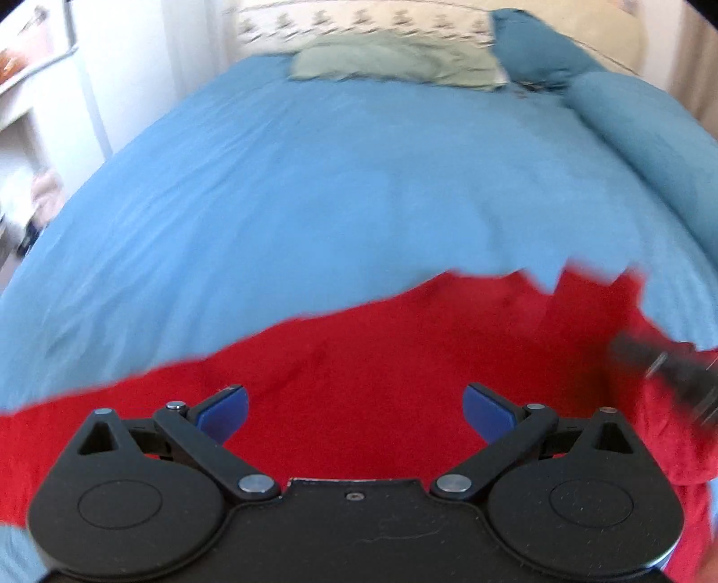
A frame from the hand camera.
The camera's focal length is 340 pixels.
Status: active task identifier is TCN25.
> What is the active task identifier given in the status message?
The active task identifier is TCN25.
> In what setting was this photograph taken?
The photograph was taken in a bedroom.
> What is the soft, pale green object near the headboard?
A pillow
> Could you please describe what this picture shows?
A black two-jawed gripper with blue pads is positioned in front of a red piece of fabric spread over blue bedding, with pillows in the background.
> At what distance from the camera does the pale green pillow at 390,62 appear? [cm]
roughly 72.4cm
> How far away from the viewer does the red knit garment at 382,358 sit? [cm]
roughly 26.0cm
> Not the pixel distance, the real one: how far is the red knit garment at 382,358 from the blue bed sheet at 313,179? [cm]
roughly 28.3cm
